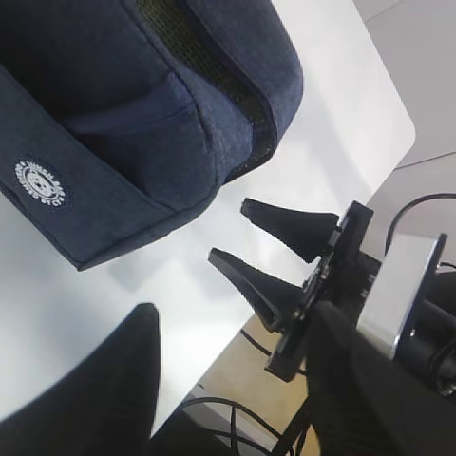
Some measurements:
**What translation, sideways and vertical only, points the jaws at the bag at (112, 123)?**
Left: 6.1 cm, then up: 3.3 cm.

**How far ahead of the fingertips is the bag, measured along the gripper's pointing direction?**
Approx. 13.6 cm.

